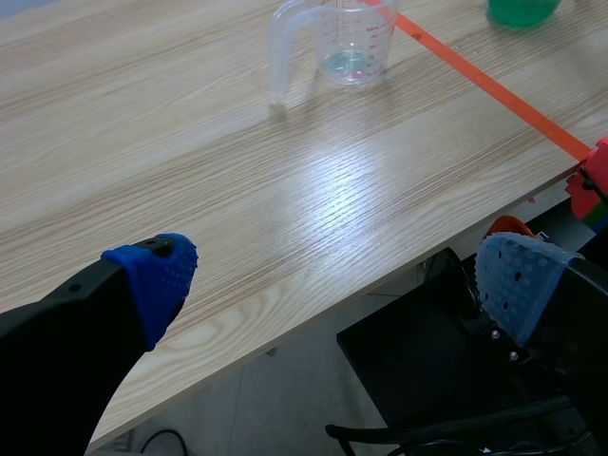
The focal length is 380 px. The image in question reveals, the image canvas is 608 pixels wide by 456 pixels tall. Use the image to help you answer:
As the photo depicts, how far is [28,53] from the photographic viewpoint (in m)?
0.463

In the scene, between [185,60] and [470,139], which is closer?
[470,139]

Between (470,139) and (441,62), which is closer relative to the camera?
(470,139)

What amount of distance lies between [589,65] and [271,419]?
0.903 metres

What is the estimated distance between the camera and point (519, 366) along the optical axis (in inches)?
17.05

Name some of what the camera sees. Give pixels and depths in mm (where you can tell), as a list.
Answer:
- counter (237, 189): 327 mm
- black cable (428, 439)

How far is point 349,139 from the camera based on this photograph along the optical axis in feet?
1.148

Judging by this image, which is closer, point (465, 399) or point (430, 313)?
point (465, 399)

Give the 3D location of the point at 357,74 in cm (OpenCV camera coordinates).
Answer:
(5.1, -16.3, 37.5)

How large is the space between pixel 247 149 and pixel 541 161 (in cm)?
26.2

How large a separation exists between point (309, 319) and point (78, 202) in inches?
9.23

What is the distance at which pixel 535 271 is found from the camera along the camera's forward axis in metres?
0.087

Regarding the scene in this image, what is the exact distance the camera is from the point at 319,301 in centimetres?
26.9

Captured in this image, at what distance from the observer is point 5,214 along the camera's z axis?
330mm

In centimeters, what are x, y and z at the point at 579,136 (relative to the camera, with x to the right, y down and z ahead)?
(24.7, -9.0, 33.4)

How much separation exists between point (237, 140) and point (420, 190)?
0.582ft

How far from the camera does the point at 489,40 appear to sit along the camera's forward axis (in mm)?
415

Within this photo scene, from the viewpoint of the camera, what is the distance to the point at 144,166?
13.74 inches
